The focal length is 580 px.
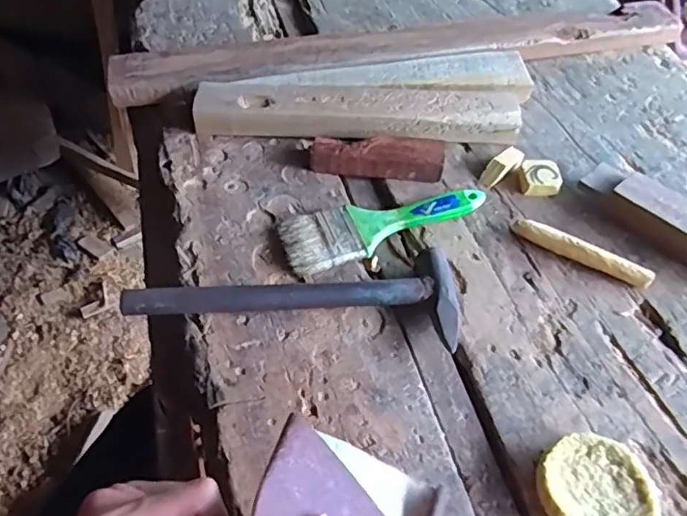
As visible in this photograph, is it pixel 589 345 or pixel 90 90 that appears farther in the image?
pixel 90 90

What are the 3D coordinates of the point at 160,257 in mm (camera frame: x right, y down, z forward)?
(-164, 0, 520)

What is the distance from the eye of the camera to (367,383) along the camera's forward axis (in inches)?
17.53

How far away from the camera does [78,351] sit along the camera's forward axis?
1.232m

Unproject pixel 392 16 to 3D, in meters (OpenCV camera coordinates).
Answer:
(0.066, -0.325, 0.786)

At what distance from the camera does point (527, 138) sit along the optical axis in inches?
24.90

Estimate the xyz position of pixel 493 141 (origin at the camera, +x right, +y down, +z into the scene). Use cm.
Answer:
(15.8, -12.3, 61.9)

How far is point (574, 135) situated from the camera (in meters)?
0.642

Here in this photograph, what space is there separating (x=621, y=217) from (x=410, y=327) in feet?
0.772

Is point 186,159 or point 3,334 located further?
point 3,334

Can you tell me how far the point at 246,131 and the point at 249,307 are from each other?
0.737 feet

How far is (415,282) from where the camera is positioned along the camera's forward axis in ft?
1.586

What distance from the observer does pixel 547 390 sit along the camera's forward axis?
44.9cm

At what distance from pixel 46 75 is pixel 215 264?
1.248m

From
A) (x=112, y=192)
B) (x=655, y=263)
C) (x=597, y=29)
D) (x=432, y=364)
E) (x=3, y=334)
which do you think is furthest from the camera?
(x=112, y=192)

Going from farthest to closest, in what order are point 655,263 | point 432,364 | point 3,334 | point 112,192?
point 112,192
point 3,334
point 655,263
point 432,364

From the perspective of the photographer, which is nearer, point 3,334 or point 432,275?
point 432,275

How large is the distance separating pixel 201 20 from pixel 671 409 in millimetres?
689

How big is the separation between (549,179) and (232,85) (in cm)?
34.4

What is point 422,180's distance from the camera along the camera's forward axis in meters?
0.580

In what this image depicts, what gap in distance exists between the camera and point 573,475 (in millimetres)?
392

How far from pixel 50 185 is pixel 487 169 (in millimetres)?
1256

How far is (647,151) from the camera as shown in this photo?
0.626m
